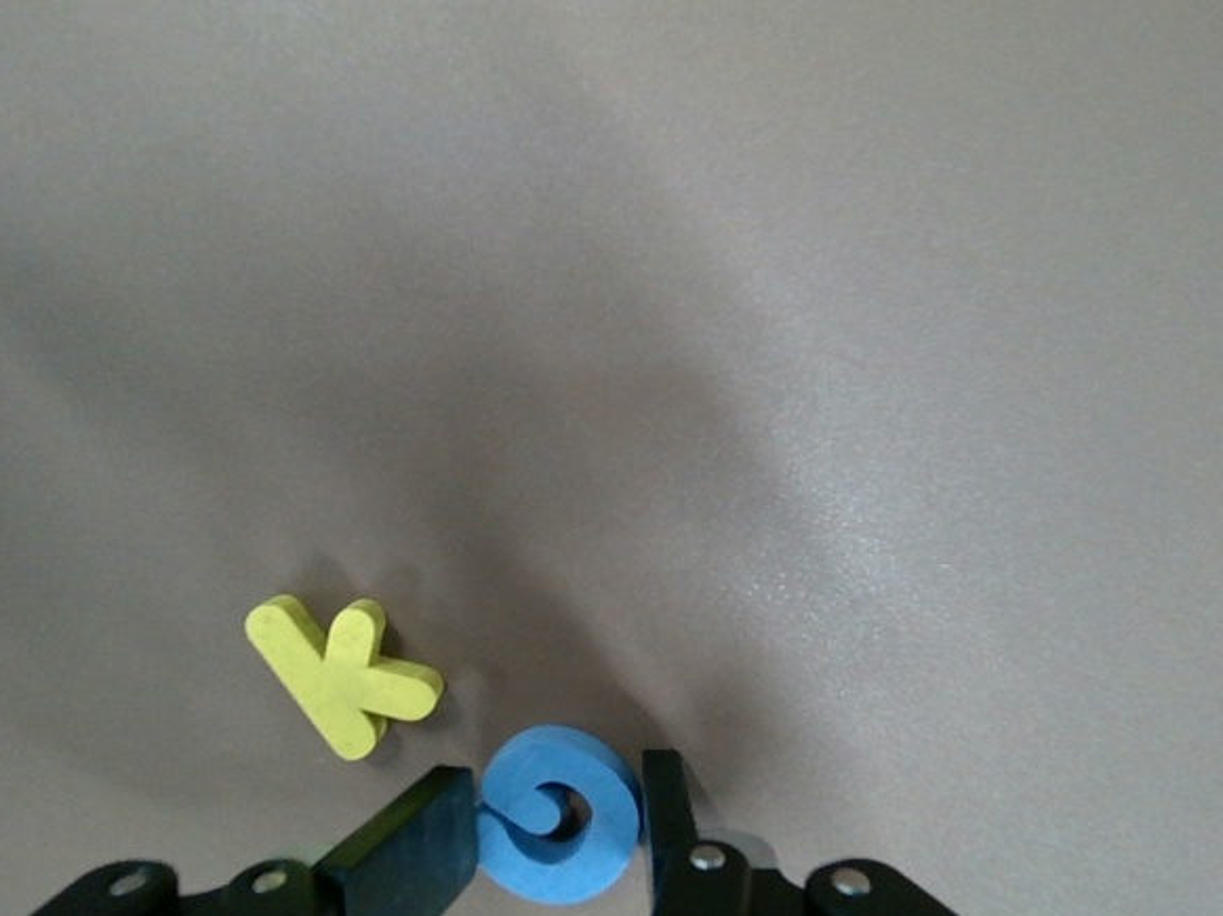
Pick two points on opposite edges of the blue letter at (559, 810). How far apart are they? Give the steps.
Real span ~ 3.2 cm
Edge pixels: (559, 725), (559, 904)
Span in the image = 904 - 725 = 179 px
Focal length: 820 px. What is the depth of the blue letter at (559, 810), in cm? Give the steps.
Distance from the camera = focal length * real span / span in the image = 820 * 3.2 / 179 = 14.7 cm
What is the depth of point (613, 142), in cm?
14.3
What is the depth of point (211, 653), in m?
0.155
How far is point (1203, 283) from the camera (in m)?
0.144
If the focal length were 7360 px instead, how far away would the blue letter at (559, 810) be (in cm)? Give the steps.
Distance from the camera = focal length * real span / span in the image = 7360 * 3.2 / 179 = 131.6 cm
